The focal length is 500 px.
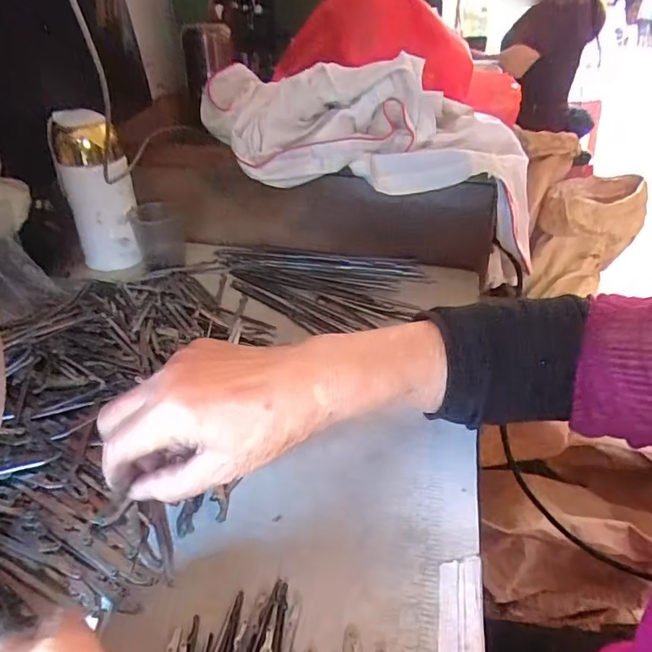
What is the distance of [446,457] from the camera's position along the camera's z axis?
335 millimetres

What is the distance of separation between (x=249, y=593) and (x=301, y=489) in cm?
6.9

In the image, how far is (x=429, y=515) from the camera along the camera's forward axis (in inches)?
11.91

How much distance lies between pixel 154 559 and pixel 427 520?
158mm

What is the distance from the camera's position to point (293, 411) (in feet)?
0.858

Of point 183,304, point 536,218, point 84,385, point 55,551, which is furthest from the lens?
point 536,218

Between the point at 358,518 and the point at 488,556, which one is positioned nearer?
the point at 358,518

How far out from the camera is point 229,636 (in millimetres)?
242

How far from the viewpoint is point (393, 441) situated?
0.347 metres

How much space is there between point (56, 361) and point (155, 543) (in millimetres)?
182

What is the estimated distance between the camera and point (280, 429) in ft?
0.851

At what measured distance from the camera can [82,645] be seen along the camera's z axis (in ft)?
0.571

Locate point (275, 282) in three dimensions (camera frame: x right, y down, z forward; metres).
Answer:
(-0.054, -0.046, 0.532)

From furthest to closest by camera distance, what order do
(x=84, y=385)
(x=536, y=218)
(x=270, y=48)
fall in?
(x=536, y=218) → (x=270, y=48) → (x=84, y=385)

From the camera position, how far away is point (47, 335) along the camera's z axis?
42.4cm

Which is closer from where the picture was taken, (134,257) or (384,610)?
(384,610)

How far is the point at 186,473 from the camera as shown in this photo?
26.0cm

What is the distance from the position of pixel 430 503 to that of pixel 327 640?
10.2cm

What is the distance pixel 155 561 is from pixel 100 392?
14.1 cm

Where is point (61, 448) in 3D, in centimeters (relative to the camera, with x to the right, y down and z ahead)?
(-17.4, 8.0, 33.0)

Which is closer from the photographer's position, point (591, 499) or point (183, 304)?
point (183, 304)

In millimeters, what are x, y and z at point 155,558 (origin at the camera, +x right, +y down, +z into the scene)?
(-95, 129, 279)

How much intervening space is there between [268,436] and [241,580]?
0.081 metres
